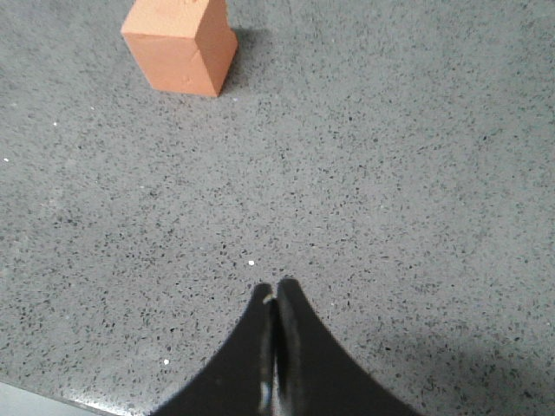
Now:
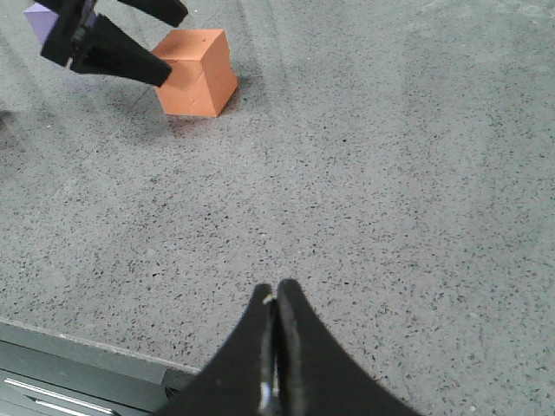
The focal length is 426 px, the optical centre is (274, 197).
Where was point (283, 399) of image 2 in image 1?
on the gripper
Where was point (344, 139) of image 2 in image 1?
[375, 139]
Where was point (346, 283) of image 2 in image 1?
[387, 349]
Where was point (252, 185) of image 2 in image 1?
[270, 204]
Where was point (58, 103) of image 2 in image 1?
[19, 67]
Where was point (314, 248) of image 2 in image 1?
[348, 299]
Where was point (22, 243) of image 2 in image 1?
[15, 282]
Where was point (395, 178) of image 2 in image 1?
[438, 200]
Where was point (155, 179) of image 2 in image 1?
[155, 193]
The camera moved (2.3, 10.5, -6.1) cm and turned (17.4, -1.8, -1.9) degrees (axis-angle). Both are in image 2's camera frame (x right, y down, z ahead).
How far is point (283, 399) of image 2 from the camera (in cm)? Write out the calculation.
Match in image 1: it moves with the camera, so can't triangulate
Estimated depth ~ 9.3 cm
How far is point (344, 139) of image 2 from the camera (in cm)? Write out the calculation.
Match in image 1: (375, 139)
Lens distortion: small
Corrected for the turn = (375, 139) rotated by (-17.4, 1.8, 1.9) degrees = (390, 273)
Disparity in y = 273 - 139 = 134 px
Pixels from centre = 273 - 197 = 76 px
Depth = (focal length * move down - pixels from centre * move ahead) / disparity = (426 * 10.5 - 76 * (-6.1)) / 134 = (4473 - (-463.6)) / 134 = 4936.6 / 134 = 36.8 cm
